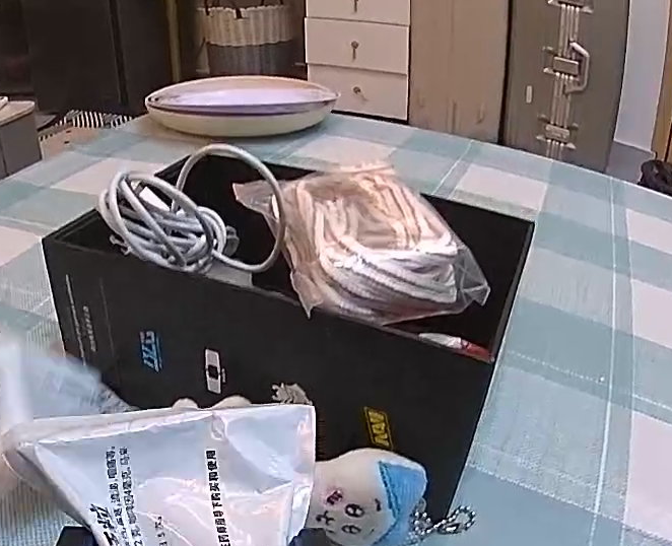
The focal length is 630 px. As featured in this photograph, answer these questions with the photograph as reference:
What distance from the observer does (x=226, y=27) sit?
2.010 m

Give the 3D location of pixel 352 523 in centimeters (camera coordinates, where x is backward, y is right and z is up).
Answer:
(-19.1, 0.7, -8.0)

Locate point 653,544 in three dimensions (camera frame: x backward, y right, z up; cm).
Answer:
(-20.9, 13.2, -9.7)

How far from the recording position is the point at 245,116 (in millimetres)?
556

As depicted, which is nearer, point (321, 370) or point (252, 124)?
point (321, 370)

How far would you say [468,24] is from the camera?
69.10 inches

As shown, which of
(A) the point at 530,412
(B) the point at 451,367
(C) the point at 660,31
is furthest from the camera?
(C) the point at 660,31

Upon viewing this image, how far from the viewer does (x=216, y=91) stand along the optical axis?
2.229 ft

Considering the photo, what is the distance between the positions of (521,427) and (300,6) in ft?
7.027

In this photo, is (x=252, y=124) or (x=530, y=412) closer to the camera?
(x=530, y=412)

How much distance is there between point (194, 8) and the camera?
2270 millimetres

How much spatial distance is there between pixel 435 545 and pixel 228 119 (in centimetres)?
44.4

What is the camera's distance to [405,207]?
0.231 metres

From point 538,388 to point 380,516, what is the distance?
13.2 centimetres

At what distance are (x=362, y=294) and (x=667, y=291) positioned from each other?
0.297 metres

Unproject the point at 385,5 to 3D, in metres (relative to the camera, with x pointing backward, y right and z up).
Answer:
(-1.830, 0.188, 0.837)

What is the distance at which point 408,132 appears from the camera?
646 mm

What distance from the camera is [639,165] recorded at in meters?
2.121

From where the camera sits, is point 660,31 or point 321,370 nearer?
point 321,370

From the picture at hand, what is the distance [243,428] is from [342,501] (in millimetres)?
76

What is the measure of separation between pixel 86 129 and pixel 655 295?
86.00 inches

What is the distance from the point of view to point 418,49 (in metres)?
1.852

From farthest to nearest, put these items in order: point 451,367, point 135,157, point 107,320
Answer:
point 135,157
point 107,320
point 451,367
